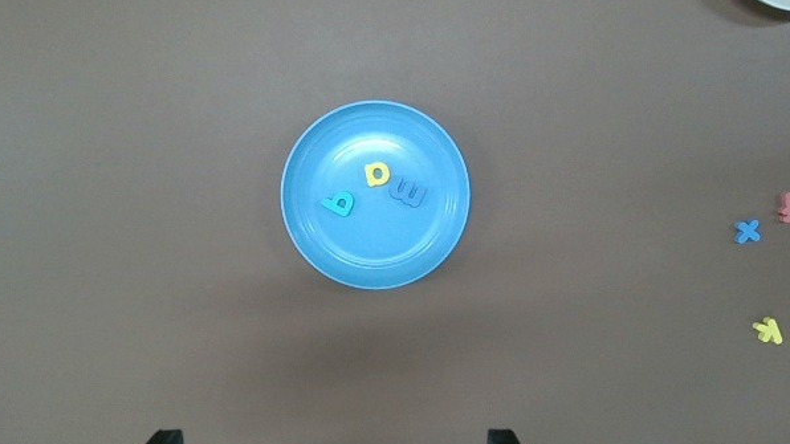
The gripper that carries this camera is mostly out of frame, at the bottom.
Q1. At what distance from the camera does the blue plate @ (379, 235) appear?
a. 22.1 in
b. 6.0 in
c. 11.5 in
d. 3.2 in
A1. a

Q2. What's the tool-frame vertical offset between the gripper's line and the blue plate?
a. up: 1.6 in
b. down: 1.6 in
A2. a

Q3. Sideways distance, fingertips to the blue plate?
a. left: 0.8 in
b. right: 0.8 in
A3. b

